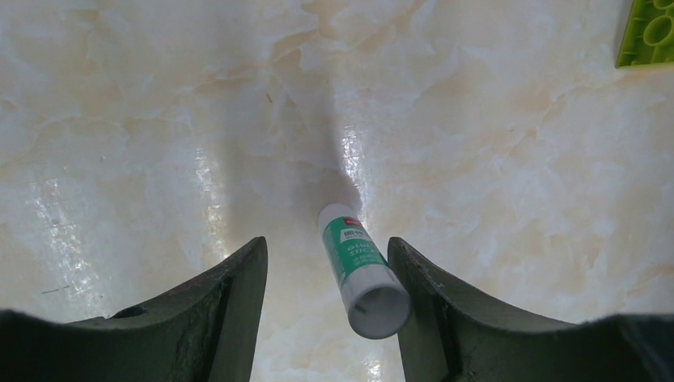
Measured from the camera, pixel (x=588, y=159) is 19.7 cm away.
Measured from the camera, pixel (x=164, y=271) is 17.2 cm away.
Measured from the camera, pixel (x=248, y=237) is 17.5 cm away.
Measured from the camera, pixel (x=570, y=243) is 21.0 cm away.
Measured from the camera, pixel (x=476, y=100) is 17.7 cm away.
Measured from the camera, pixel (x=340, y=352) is 20.2 cm away.
